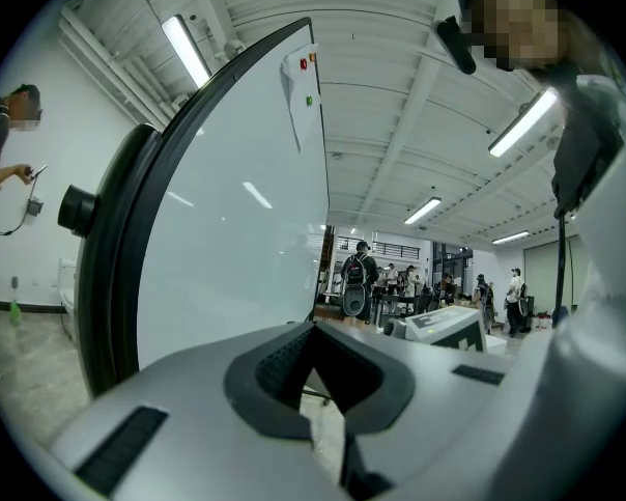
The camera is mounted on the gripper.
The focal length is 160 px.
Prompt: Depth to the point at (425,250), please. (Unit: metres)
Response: 3.214

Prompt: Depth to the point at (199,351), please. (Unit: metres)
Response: 0.056

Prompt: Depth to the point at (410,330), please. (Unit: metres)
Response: 0.136

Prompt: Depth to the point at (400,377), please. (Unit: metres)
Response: 0.044

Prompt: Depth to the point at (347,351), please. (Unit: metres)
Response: 0.069

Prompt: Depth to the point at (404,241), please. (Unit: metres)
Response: 3.290

